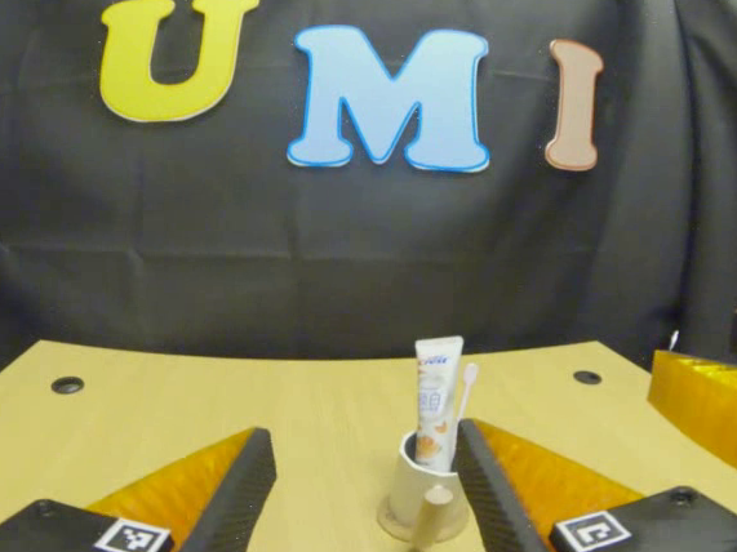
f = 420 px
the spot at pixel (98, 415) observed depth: 449 mm
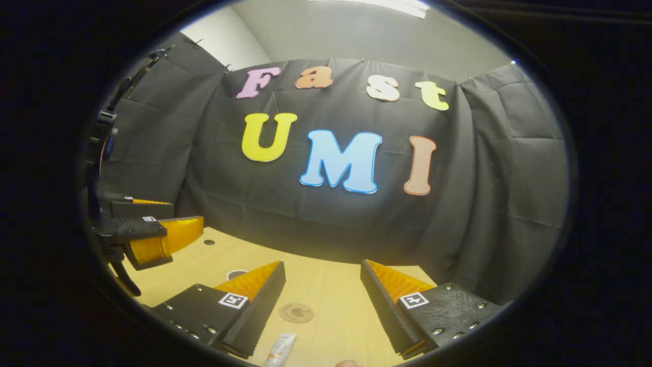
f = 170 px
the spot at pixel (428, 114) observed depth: 765 mm
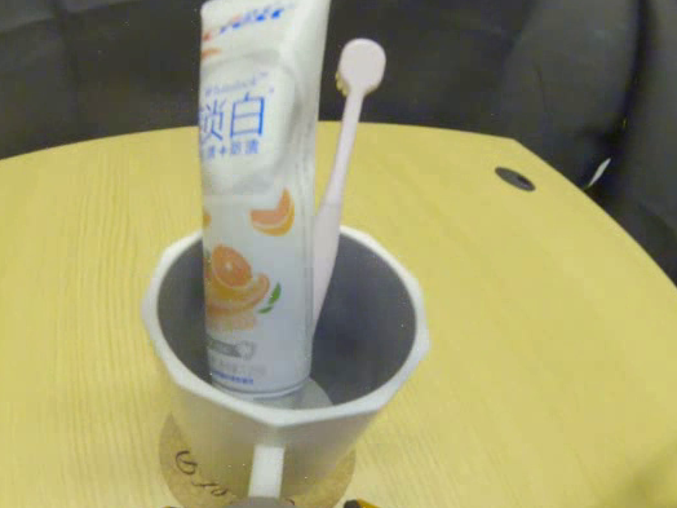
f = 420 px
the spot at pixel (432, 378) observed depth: 203 mm
